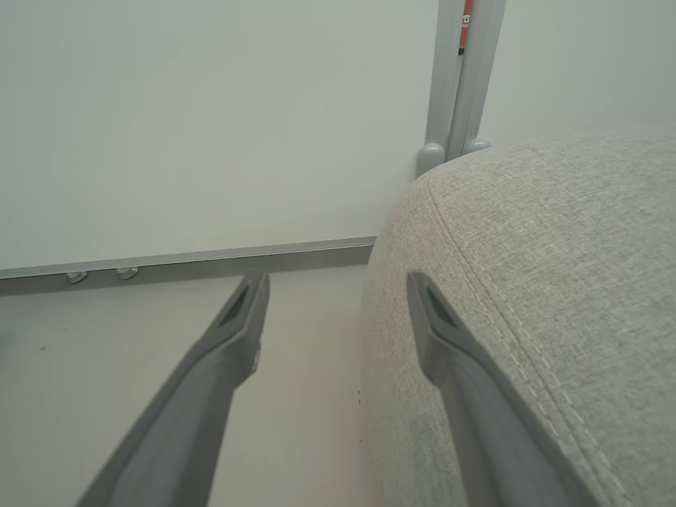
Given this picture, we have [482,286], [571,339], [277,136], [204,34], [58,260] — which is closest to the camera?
[571,339]

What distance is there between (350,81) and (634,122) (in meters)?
0.42

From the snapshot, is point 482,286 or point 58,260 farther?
point 58,260

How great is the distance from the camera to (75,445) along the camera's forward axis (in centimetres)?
41.3

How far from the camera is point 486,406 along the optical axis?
6.4 centimetres

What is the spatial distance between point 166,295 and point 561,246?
0.65 metres

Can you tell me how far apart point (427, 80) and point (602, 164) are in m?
0.33

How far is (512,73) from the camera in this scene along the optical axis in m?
0.47

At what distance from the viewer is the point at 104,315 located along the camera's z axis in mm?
601

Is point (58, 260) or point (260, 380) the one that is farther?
point (58, 260)

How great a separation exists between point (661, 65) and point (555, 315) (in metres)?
0.57

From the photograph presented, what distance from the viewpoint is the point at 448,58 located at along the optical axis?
1.496 feet

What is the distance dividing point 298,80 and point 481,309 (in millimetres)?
409

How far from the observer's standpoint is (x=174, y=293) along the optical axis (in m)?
0.64

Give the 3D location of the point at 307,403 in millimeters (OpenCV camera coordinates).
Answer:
(-41, 205, 453)

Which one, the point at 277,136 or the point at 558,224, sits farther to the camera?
the point at 277,136

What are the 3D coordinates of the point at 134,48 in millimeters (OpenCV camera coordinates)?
(-246, -249, 419)

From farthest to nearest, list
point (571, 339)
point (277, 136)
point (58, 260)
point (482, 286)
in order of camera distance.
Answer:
point (58, 260), point (277, 136), point (482, 286), point (571, 339)

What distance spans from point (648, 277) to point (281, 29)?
0.44 meters

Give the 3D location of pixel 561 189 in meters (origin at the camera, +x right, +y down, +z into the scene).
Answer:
(0.113, -0.033, 0.178)

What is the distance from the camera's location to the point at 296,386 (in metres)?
0.47

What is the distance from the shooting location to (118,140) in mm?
478

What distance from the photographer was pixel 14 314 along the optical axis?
609mm
